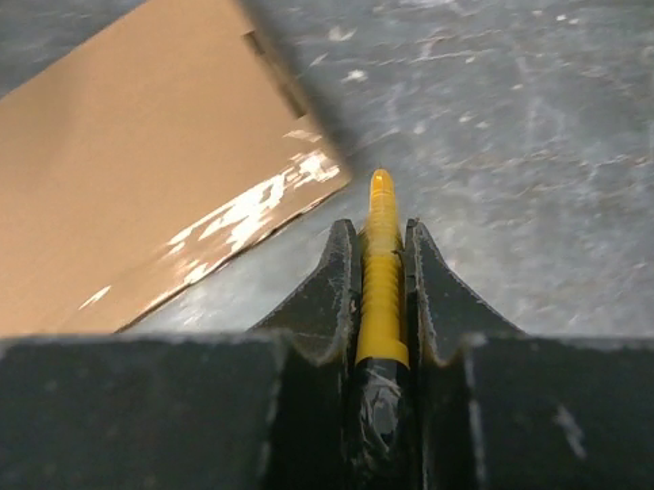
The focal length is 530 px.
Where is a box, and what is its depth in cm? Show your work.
Pixel: (168, 144)
Edges: (51, 66), (192, 283)
Span in the image = √((192 - 51)² + (283 - 66)²) = 259 px
True span ≈ 13.0 cm
Depth = focal length · true span / span in the image = 530 · 13.0 / 259 = 26.6 cm
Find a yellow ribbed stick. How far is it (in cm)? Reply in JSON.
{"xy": [382, 340], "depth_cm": 9.2}
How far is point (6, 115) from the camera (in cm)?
26.4
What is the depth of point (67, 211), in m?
0.266
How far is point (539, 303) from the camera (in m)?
0.301
